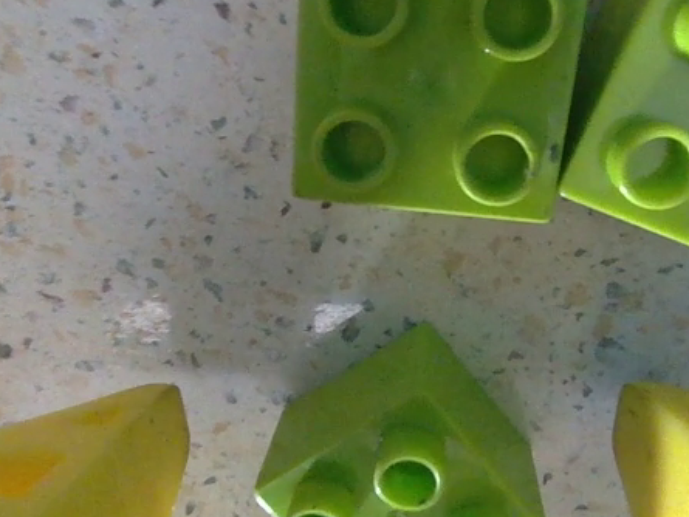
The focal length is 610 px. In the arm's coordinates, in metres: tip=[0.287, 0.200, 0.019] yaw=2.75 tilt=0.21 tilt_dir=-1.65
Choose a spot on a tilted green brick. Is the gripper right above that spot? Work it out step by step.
Tilted green brick: at (401, 457)
Spot straight below the gripper: (399, 415)
Gap right in the image: about 0.001 m
Gap up in the image: about 0.005 m (as if seen from straight overhead; perspective puts the point's pixel below the landing spot)
Image right, in the arm's axes = (cos(yaw), sin(yaw)) = (cos(2.75), sin(2.75)) = (-0.924, 0.382)
Image up, in the arm's axes = (-sin(yaw), cos(yaw)) = (-0.382, -0.924)
Move = gap right * image right + gap up * image up = 0.001 * (-0.924, 0.382) + 0.005 * (-0.382, -0.924) = (-0.003, -0.004) m
Target = tip + move = (0.287, 0.200) + (-0.003, -0.004) = (0.284, 0.196) m
Distance to move = sqrt((-0.003)^2 + (-0.004)^2) = 0.005 m
Lined up (within 0.02 m)? 0.005 < 0.02, so yes
